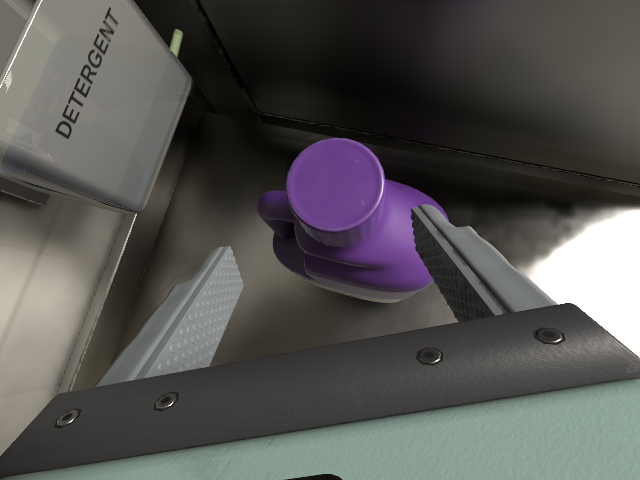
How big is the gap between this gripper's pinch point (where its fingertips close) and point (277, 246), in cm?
19.8

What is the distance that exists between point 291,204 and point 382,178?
52mm

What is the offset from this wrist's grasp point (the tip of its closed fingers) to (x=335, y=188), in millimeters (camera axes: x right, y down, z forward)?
(7, -33, 18)

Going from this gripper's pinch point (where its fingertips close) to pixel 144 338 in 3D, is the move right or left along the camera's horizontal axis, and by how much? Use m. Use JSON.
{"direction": "left", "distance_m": 0.057}

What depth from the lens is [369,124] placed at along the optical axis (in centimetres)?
49.2

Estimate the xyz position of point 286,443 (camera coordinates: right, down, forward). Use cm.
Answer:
(-0.5, 3.0, 5.5)

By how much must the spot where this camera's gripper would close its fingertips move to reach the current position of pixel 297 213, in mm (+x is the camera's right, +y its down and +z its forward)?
(-14, -19, 18)

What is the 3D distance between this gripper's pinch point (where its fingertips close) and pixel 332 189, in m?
0.038

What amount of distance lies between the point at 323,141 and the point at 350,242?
0.206 feet

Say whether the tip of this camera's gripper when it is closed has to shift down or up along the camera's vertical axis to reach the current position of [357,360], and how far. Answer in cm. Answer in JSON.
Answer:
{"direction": "down", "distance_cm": 1.8}

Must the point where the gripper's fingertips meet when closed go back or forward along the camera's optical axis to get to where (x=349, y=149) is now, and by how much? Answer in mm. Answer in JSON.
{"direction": "forward", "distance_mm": 22}

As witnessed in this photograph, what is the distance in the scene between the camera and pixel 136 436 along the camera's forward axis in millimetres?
64

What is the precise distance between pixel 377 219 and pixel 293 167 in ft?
0.193

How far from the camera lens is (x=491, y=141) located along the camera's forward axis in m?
0.451

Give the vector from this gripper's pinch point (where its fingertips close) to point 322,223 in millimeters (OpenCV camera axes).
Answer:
(0, -13, 15)

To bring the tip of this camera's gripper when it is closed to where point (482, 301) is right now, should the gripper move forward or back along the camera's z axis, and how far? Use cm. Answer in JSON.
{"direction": "back", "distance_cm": 8.9}

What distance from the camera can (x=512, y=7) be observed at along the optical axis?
27.2 cm

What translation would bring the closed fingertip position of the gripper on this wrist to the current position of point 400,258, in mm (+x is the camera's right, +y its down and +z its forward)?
(55, 9, 73)

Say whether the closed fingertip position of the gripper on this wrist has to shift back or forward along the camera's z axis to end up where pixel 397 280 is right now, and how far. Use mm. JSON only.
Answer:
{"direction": "forward", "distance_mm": 83}

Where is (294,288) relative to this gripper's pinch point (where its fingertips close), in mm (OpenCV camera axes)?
(-36, 60, 300)
